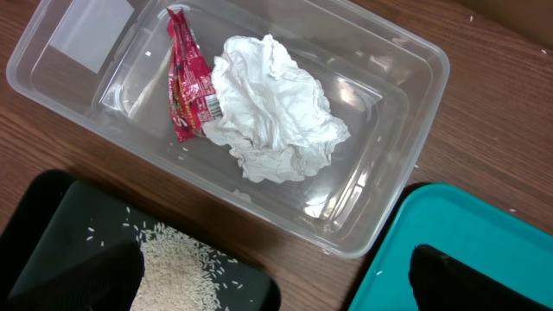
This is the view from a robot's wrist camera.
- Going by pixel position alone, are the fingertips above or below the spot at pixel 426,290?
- Above
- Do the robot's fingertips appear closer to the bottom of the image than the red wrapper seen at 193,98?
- Yep
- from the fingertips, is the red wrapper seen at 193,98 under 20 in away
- Yep
